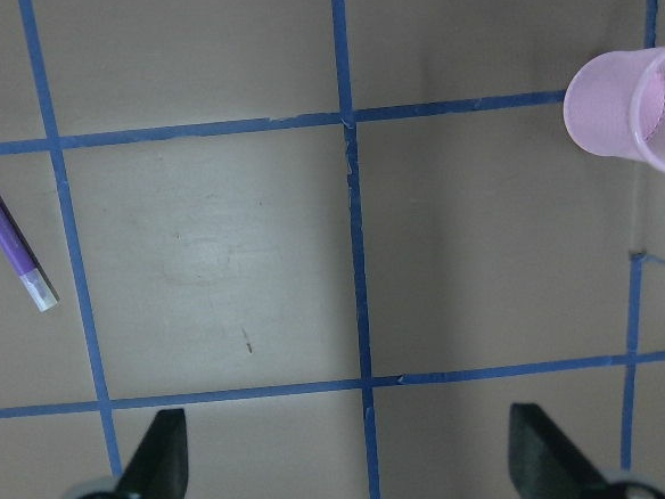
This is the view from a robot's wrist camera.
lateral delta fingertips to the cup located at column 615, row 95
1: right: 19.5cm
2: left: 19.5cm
1: right: 19.5cm
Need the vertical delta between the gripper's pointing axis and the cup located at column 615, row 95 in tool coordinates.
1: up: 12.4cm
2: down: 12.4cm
1: up: 12.4cm
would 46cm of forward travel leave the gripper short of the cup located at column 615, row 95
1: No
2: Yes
1: No
